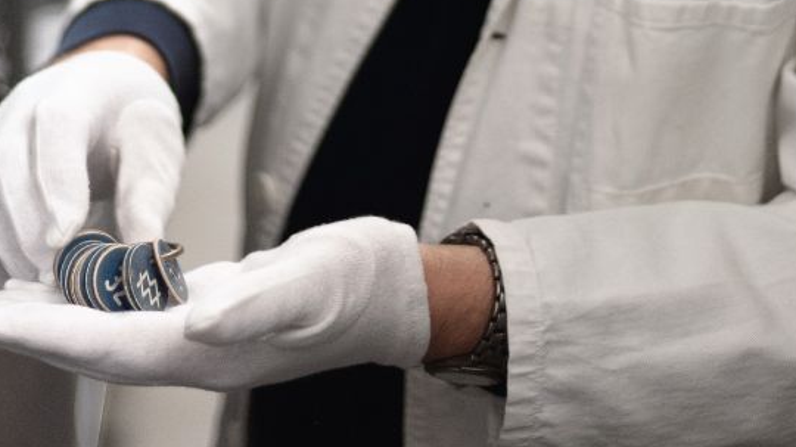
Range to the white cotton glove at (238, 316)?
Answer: Around 32.9 inches.
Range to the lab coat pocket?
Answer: Around 40.2 inches.
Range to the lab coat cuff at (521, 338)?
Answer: Around 36.5 inches.
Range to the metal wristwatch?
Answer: Around 36.9 inches.
